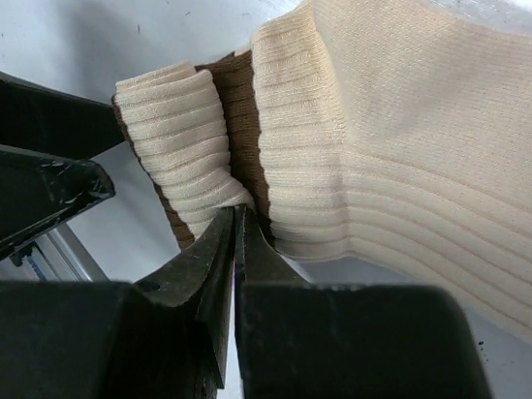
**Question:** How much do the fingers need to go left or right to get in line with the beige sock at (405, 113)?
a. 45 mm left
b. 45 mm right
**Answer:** b.

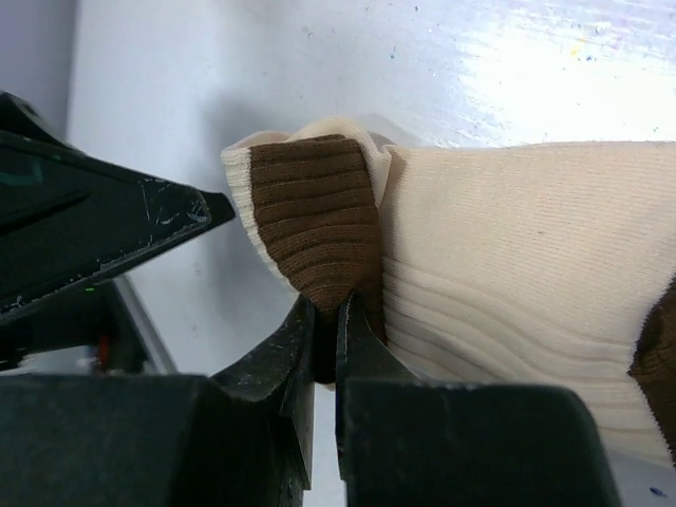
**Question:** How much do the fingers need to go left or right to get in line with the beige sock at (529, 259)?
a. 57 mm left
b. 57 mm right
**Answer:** b.

